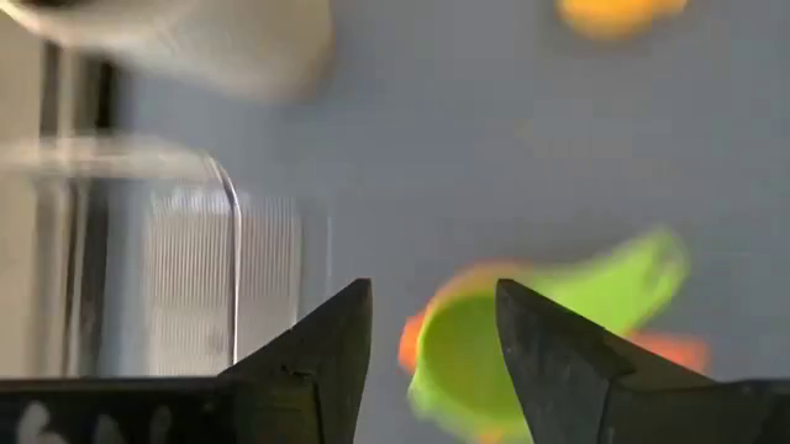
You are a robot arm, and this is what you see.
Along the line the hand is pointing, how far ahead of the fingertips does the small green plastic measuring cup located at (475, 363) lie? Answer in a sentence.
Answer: The fingertips would come level with the small green plastic measuring cup located at (475, 363) after a forward move of 7.7 cm.
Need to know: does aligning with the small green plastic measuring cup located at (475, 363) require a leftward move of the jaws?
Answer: no
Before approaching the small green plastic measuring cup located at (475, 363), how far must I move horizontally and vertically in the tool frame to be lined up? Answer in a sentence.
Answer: The alignment correction needed for the small green plastic measuring cup located at (475, 363) in the tool frame is 3.0 cm right and 8.4 cm down.
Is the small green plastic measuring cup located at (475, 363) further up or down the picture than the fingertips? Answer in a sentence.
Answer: In the picture, the small green plastic measuring cup located at (475, 363) appears further down.
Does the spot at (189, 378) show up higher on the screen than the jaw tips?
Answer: No.
